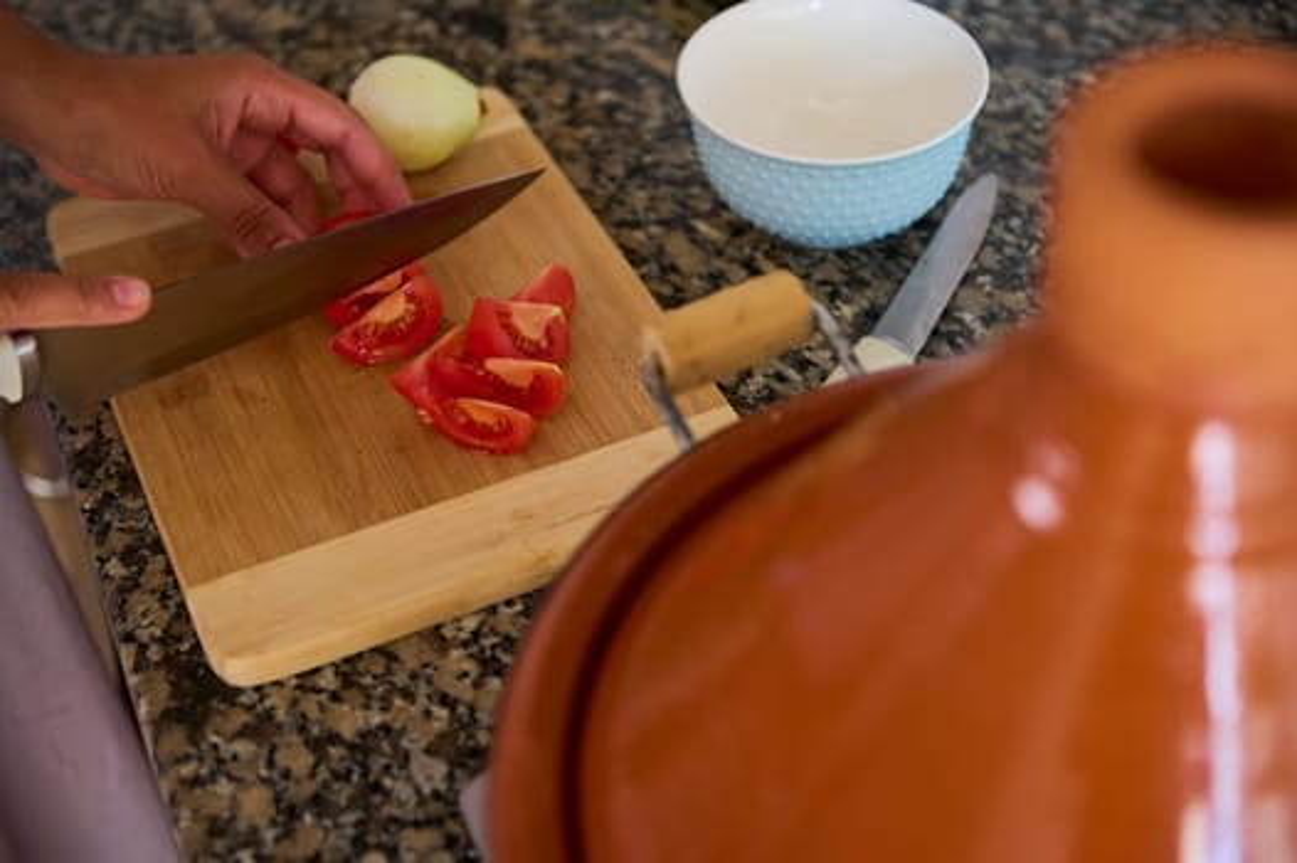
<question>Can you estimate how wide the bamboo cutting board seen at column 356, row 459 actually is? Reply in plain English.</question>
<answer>I'd estimate 240 mm.</answer>
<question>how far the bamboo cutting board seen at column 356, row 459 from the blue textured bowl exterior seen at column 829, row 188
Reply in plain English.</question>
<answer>Looks like 256 mm.</answer>
